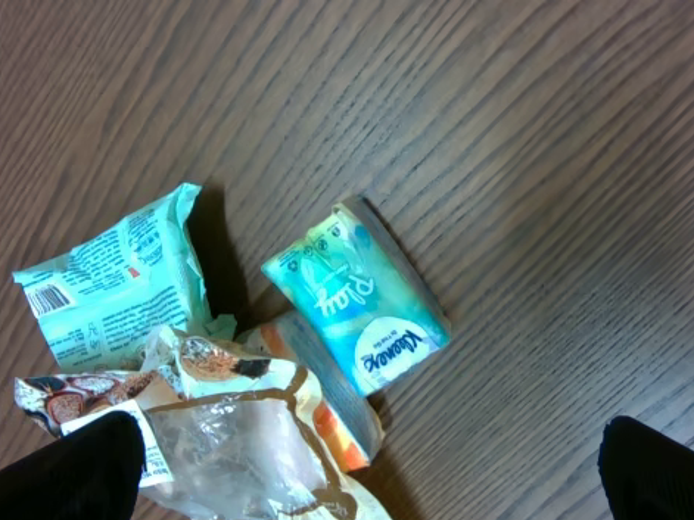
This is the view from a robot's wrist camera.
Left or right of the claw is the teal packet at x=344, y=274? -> I'm going with left.
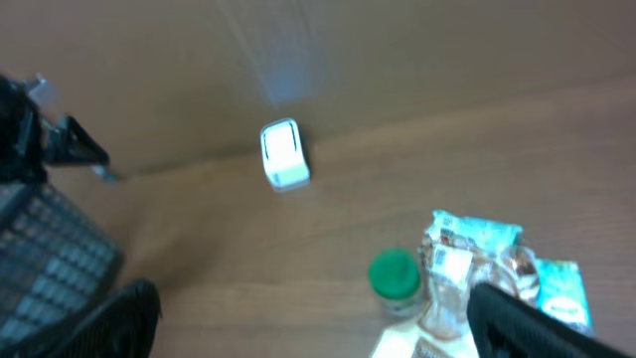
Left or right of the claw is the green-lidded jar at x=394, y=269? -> I'm going with right.
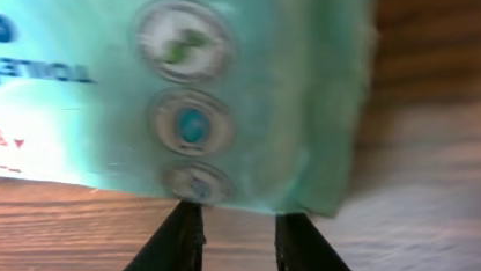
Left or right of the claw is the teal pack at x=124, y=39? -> I'm going with left.
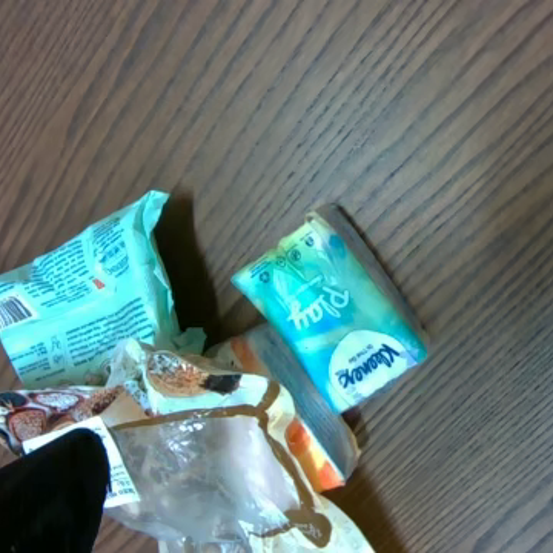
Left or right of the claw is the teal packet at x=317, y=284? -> I'm going with left.
